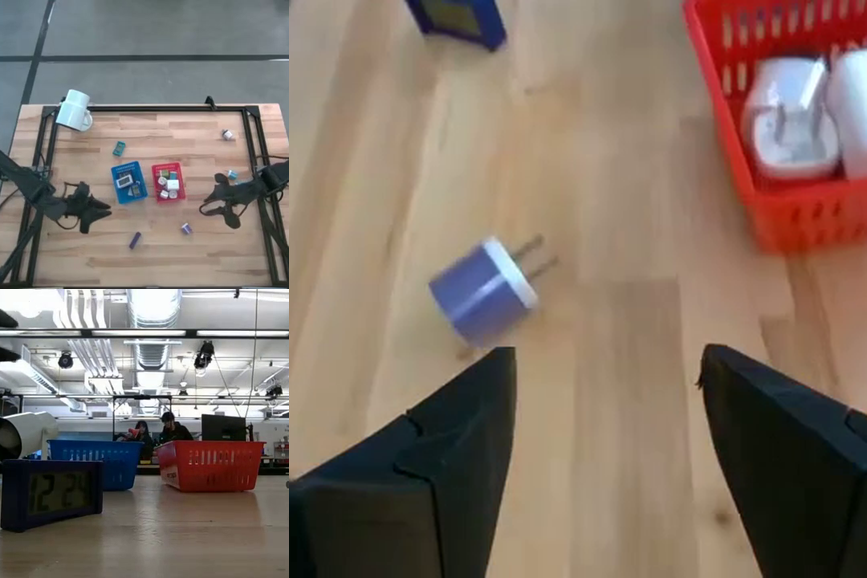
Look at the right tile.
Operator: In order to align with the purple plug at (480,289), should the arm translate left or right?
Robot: left
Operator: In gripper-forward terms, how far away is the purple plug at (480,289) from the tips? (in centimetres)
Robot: 9.7 cm
